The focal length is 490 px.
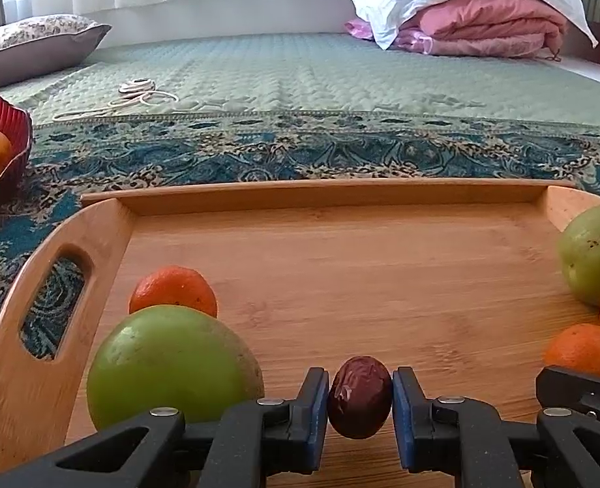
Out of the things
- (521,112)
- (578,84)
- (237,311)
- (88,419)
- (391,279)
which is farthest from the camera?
(578,84)

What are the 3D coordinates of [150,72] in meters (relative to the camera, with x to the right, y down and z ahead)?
(-0.324, -0.362, 0.958)

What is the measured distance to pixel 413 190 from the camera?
1.114 feet

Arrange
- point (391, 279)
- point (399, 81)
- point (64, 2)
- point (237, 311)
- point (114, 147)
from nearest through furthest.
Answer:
point (237, 311) < point (391, 279) < point (114, 147) < point (399, 81) < point (64, 2)

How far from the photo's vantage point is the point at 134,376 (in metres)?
0.130

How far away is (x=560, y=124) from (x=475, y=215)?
394 millimetres

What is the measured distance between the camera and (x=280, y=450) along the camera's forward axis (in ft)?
0.324

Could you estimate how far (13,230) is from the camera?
12.84 inches

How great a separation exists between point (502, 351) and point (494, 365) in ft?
0.036

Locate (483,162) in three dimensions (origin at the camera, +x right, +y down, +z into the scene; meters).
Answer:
(0.177, -0.081, 0.446)

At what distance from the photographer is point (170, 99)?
703 millimetres

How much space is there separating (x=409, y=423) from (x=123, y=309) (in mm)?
178

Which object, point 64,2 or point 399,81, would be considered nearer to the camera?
point 399,81

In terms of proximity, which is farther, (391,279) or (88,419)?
(391,279)

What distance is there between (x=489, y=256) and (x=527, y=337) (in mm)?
78

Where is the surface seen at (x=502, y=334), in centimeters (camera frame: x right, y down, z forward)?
(9.8, 4.4, 22.0)

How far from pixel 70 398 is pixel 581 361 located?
207 mm

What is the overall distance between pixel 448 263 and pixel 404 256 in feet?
0.086

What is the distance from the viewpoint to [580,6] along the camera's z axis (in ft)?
3.950

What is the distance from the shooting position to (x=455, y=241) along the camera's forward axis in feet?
0.973

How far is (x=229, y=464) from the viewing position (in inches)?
3.04

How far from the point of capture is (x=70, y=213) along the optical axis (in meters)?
0.347

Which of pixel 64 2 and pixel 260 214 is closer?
pixel 260 214
